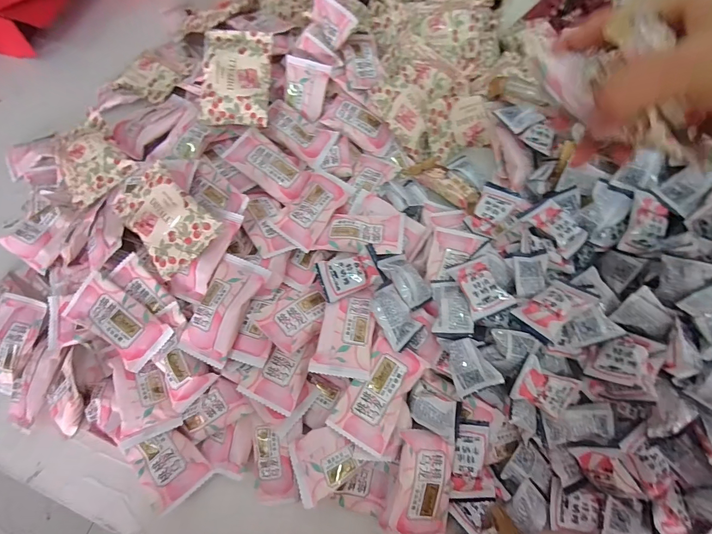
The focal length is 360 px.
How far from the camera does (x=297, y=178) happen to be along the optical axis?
0.994 feet

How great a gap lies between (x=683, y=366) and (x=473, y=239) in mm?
148

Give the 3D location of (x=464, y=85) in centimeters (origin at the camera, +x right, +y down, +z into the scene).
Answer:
(10.2, -17.1, 33.7)

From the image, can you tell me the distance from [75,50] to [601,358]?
0.595m

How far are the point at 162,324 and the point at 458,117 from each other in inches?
11.76

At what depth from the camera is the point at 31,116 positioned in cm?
38.6

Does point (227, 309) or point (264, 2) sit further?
point (264, 2)

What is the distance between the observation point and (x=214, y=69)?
299 mm

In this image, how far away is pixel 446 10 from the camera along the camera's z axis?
0.329 metres

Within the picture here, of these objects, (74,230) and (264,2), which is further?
(264,2)

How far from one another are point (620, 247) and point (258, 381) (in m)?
0.273

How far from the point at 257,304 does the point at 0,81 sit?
1.338ft

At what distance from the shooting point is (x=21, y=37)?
0.373 m

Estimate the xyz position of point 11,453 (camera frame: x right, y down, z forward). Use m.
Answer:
(-0.255, 0.138, 0.266)

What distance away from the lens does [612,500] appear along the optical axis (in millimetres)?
233

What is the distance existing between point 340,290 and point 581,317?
159 mm

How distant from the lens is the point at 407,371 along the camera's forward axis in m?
0.235

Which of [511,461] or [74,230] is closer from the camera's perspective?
[511,461]

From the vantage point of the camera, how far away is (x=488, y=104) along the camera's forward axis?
0.324m

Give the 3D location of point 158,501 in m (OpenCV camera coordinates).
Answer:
(-0.131, 0.155, 0.237)

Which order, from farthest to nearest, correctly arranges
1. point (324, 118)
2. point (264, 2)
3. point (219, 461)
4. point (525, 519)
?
point (264, 2) → point (324, 118) → point (219, 461) → point (525, 519)

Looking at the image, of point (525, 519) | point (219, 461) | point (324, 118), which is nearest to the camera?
point (525, 519)

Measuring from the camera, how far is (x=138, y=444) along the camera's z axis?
25.1 cm
